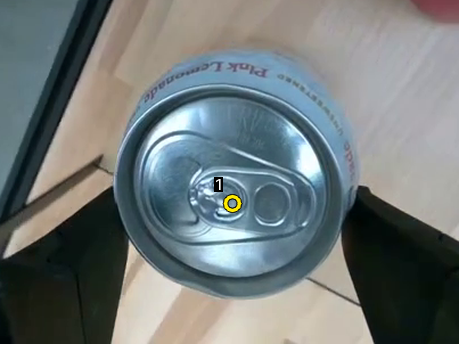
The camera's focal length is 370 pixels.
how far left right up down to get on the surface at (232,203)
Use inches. 0.1 in to the left, then 0.4 in up
